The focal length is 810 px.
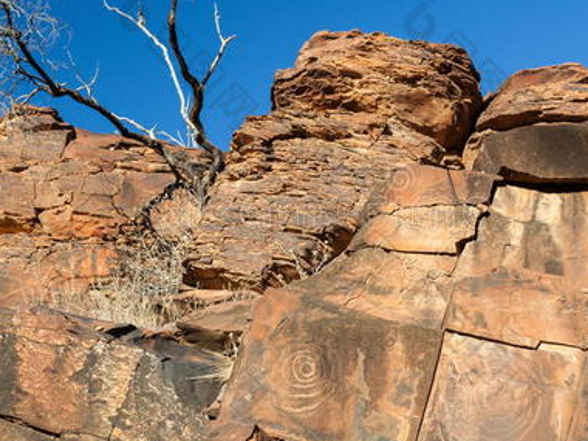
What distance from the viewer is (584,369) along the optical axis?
4.66 m

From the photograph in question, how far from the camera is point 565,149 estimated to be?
5.58 metres

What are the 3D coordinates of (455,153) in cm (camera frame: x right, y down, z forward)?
(198, -81, 982)

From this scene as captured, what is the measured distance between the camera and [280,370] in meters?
4.88

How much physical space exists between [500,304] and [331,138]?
4749 millimetres

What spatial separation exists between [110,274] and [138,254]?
1.48ft

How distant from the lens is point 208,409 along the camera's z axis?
5121 millimetres

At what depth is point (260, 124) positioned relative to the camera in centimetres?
943

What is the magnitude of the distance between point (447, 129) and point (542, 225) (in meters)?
4.32

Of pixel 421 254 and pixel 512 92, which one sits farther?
pixel 512 92

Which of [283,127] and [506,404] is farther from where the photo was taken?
[283,127]

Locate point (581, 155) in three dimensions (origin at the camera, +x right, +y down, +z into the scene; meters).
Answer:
(2.00, -0.45, 5.56)

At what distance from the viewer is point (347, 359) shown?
191 inches

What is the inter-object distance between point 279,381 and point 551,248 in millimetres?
2002

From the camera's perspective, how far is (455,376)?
475 centimetres

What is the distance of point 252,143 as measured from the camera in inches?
361

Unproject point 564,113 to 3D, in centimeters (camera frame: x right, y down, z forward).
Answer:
(283, -112, 834)

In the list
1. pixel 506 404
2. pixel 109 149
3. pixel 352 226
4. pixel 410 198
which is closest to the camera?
pixel 506 404

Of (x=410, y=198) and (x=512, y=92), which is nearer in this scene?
(x=410, y=198)

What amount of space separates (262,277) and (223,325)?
1747 mm

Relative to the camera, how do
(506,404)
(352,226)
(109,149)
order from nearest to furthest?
(506,404), (352,226), (109,149)

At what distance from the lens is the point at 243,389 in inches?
192

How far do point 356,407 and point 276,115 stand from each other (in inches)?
210
